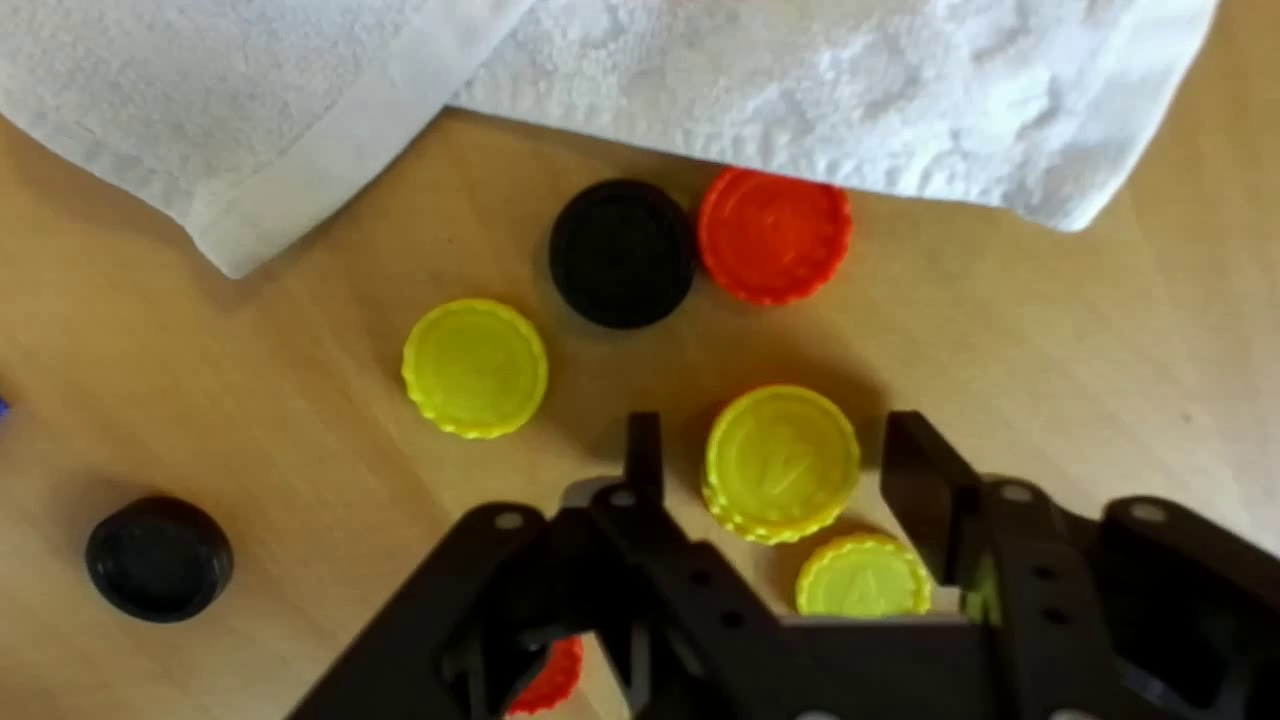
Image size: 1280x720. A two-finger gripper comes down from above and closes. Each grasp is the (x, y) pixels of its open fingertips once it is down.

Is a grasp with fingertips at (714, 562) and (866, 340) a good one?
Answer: Yes

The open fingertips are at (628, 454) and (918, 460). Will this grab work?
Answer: Yes

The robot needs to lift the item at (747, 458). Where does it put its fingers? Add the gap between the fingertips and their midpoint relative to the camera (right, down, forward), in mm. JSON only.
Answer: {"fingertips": [[654, 490], [892, 404]], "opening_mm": 57, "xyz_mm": [28, 19, 166]}

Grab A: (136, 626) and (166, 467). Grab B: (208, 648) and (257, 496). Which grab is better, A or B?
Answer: A

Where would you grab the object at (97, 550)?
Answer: [[80, 477], [249, 627]]

